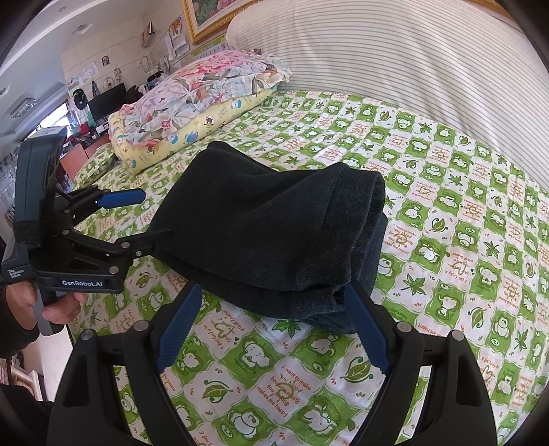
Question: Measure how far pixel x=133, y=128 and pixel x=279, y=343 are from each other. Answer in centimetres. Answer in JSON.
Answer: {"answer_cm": 51.7}

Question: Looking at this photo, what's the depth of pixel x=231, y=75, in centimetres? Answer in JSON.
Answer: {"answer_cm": 41.2}

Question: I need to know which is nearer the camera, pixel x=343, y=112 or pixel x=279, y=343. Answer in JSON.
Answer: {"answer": "pixel x=279, y=343"}

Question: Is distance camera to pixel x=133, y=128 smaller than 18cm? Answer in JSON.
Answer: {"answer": false}

